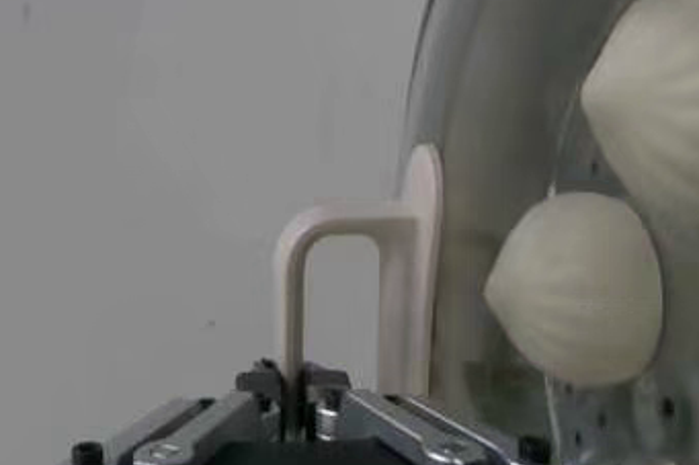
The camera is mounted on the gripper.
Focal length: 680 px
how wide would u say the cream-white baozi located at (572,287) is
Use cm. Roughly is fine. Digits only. 7
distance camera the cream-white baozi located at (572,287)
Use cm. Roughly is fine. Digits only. 25
